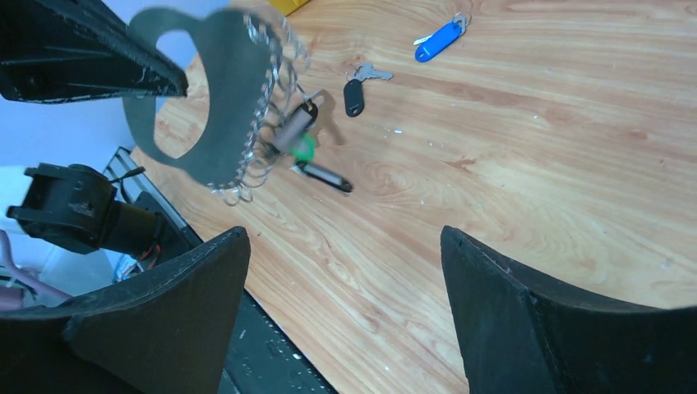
Is the glossy black oblong tag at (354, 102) close enough for the gripper's fingertips, given they can travel 56cm at most? True or false? true
Along the image's horizontal axis, which side of the blue-tagged key at (449, 33) do the jaws fall on? left
Are my jaws positioned on the left of the silver key at (366, 73)? True or false? true
Would 50cm of travel straight ahead put the fingertips further forward than the silver key at (366, 73)? True or false? true
Which way, up or down in the image, would the glossy black oblong tag have to slide to end up at the blue-tagged key at (449, 33)? up
